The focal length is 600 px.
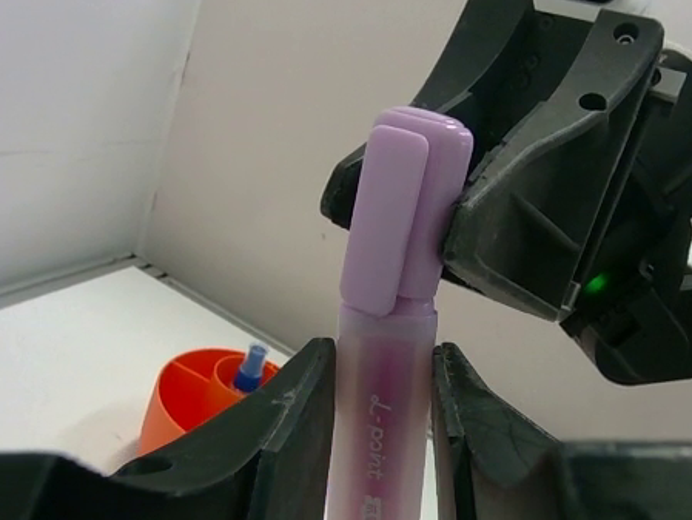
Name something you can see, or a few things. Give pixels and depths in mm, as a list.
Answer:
- lilac cap (404, 209): 128 mm
- lilac marker (375, 502): 142 mm
- small blue bottle (250, 368): 513 mm

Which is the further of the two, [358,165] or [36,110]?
[36,110]

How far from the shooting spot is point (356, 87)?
79.6 cm

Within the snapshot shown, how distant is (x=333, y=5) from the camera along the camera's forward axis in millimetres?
781

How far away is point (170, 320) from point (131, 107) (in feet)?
0.933

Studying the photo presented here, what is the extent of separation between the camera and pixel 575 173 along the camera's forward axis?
0.169 metres

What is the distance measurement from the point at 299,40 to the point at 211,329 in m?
0.395

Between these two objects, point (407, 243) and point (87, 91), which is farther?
point (87, 91)

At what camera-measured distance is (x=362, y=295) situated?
0.133m

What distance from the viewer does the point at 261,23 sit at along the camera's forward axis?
823 millimetres

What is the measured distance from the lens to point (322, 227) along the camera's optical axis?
0.861 meters

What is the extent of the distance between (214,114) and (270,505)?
2.805ft

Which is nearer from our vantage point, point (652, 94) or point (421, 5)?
point (652, 94)

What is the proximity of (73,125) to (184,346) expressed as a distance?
29.3 centimetres

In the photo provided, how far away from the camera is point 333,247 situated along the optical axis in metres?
0.862

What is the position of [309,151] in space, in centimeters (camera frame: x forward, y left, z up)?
(84.2, 4.9, 14.7)

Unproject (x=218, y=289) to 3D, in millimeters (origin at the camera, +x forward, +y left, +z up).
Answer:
(948, 194, -46)

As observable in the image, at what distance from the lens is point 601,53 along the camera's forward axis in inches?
6.93
